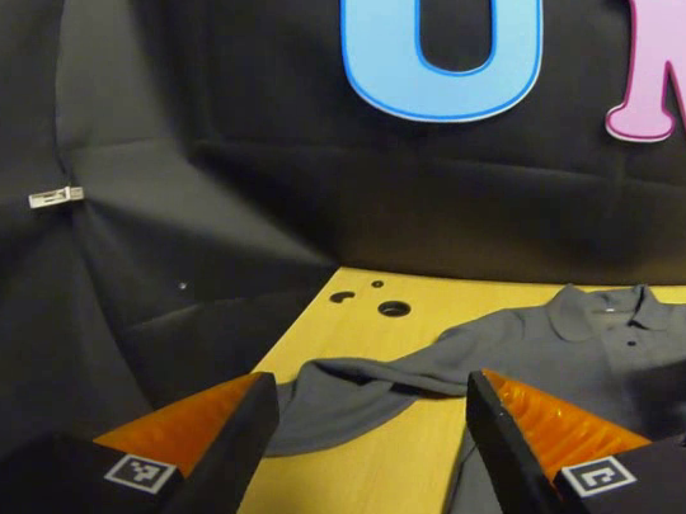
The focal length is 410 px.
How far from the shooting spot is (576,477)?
2.72 inches

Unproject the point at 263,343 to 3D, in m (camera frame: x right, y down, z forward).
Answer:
(-0.168, 0.210, 0.835)

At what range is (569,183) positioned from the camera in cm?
53.9

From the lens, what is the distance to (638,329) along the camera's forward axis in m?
0.508

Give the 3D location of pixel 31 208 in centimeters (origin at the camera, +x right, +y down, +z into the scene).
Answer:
(-50.3, -6.1, 50.9)

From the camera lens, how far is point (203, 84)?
60.1 centimetres

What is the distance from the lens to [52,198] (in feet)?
1.764

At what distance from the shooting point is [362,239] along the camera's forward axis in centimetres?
73.8

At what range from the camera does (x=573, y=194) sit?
54.8 cm

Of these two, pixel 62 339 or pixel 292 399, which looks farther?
pixel 62 339

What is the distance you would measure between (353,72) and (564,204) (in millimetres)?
398

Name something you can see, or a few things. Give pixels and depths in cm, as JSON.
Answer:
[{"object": "shirt", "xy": [582, 352], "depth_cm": 49.4}, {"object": "sleeve", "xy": [339, 385], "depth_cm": 47.9}]

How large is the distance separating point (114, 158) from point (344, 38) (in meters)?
0.448

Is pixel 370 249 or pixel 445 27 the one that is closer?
pixel 445 27

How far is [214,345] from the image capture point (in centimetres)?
79.2

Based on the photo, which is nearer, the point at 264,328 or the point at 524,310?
the point at 524,310

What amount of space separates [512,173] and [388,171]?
194 mm

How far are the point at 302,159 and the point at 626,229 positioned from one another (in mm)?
560
